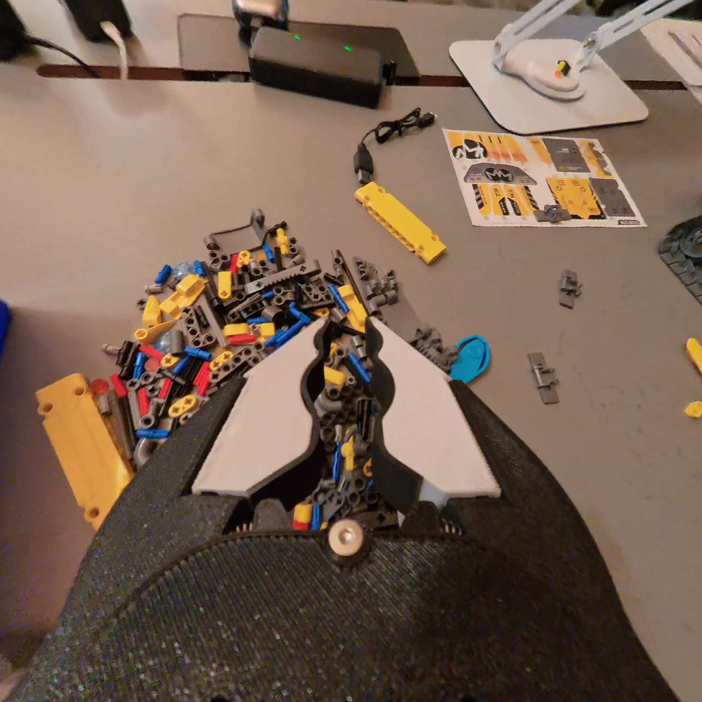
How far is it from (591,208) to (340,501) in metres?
0.36

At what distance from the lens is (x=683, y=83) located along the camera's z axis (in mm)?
413

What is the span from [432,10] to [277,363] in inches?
22.08

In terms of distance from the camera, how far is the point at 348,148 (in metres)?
0.28

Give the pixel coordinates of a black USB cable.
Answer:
(363, 159)

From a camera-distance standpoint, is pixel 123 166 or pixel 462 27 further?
pixel 462 27

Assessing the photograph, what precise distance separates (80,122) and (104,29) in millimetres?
110

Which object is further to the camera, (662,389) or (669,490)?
(662,389)

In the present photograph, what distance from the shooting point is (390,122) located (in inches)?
11.10

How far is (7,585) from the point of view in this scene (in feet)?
0.46

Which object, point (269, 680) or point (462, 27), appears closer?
point (269, 680)

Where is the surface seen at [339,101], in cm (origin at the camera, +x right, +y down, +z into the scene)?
(-1.2, -25.5, 30.2)

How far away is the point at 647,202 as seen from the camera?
310 millimetres

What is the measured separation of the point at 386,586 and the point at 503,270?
26.3 centimetres

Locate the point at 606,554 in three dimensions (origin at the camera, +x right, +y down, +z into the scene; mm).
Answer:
(158, 126, 183)

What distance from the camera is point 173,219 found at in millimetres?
226

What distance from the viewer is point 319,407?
18.7 cm

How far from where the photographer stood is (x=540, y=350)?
0.23 meters
